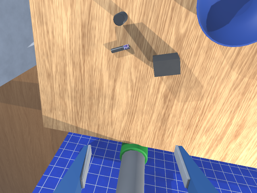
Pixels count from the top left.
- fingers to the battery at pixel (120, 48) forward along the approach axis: 29.2 cm
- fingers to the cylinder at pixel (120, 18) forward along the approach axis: 24.8 cm
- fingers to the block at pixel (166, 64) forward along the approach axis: 24.3 cm
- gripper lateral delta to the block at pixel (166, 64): right: 8.2 cm
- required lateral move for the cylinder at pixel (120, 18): left
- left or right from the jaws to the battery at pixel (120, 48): left
